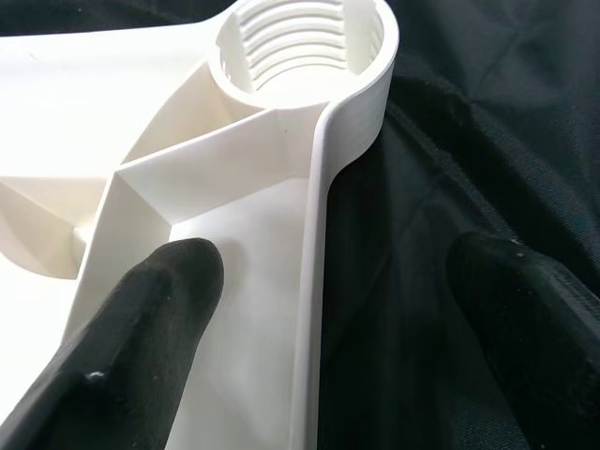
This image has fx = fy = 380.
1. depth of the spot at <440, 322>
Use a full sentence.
The distance from the camera to the spot at <440, 322> is 10.6 cm.
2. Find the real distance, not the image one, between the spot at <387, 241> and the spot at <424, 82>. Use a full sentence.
From the spot at <387, 241> to the spot at <424, 82> it is 6.6 cm.
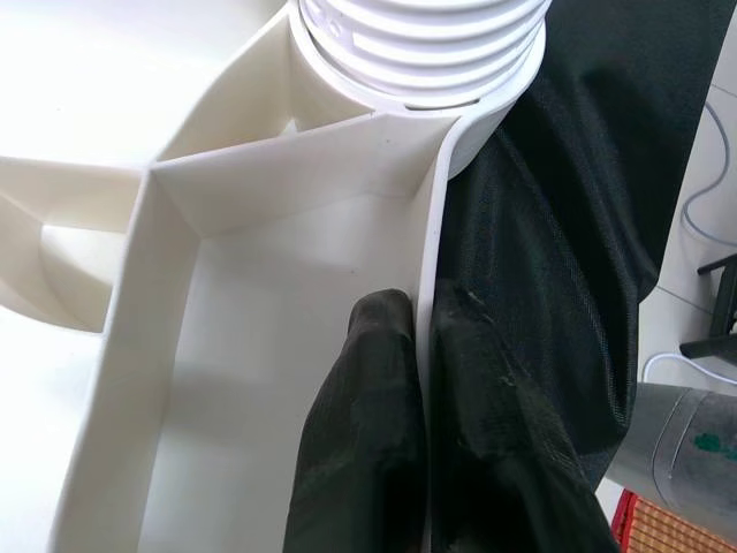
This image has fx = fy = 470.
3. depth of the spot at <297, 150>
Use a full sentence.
The distance from the camera to the spot at <297, 150> is 10.8 cm.
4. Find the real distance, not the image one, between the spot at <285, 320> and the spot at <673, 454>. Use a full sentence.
From the spot at <285, 320> to the spot at <673, 454> it is 26.7 cm.
